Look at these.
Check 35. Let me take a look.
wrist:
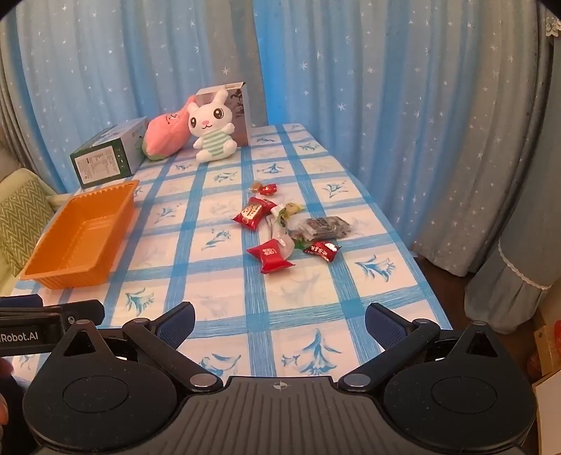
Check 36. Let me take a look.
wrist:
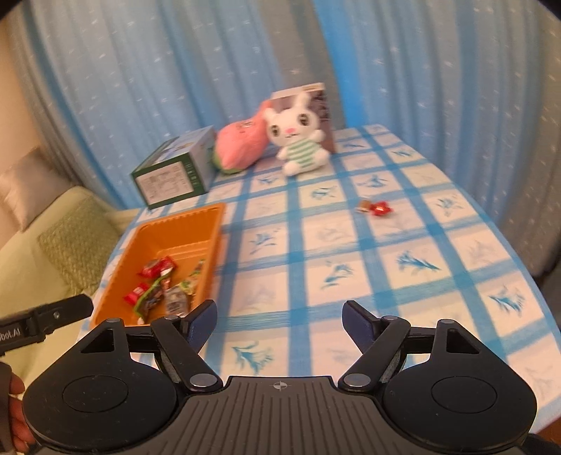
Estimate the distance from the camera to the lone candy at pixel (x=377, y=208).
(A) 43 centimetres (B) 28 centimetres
(A) 43 centimetres
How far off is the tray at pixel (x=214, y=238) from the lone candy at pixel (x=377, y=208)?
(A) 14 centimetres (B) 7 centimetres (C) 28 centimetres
(C) 28 centimetres
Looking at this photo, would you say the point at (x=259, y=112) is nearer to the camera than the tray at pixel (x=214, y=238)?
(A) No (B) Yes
(A) No
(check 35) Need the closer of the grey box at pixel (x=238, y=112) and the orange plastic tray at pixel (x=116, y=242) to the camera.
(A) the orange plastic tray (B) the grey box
(A) the orange plastic tray
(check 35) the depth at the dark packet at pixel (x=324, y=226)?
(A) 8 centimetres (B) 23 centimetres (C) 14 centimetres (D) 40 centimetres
(D) 40 centimetres
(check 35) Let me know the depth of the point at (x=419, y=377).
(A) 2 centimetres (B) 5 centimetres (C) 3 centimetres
(B) 5 centimetres
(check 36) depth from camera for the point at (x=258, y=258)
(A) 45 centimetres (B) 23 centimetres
(A) 45 centimetres
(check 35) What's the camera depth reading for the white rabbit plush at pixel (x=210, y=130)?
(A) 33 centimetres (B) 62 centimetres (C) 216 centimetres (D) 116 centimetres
(B) 62 centimetres
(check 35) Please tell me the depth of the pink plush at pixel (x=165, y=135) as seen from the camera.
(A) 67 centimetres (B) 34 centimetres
(A) 67 centimetres
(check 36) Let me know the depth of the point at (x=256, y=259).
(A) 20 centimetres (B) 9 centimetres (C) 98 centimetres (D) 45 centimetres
(D) 45 centimetres
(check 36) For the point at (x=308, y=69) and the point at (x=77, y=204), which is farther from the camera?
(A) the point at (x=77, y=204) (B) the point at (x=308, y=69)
(A) the point at (x=77, y=204)
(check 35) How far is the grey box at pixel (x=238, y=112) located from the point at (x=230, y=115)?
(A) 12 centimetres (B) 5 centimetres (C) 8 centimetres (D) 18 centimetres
(B) 5 centimetres
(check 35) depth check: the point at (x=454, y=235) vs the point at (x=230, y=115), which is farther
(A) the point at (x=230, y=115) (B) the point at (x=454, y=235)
(B) the point at (x=454, y=235)
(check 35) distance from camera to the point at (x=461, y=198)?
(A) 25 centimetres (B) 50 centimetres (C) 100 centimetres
(C) 100 centimetres
